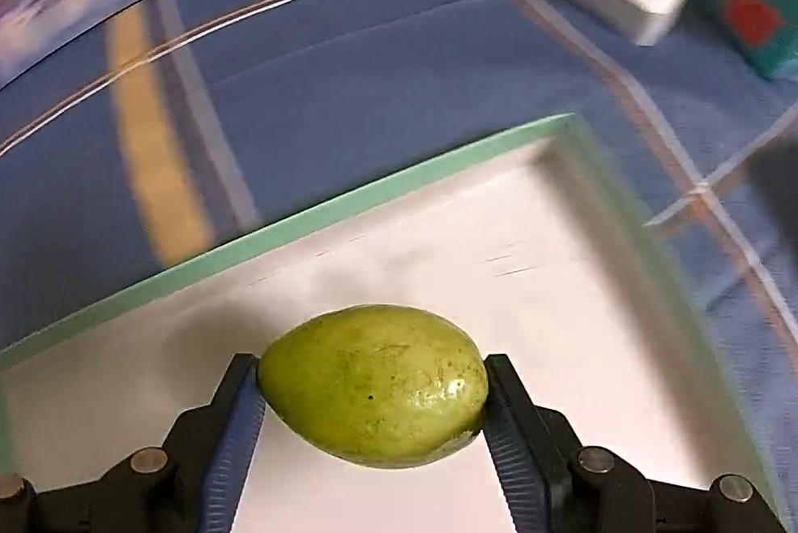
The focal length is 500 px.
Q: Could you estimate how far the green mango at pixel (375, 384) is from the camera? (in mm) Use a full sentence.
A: The distance from the camera to the green mango at pixel (375, 384) is 95 mm.
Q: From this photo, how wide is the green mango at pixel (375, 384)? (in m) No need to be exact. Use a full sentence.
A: A gripper closing on the green mango at pixel (375, 384) needs an opening of about 0.04 m.
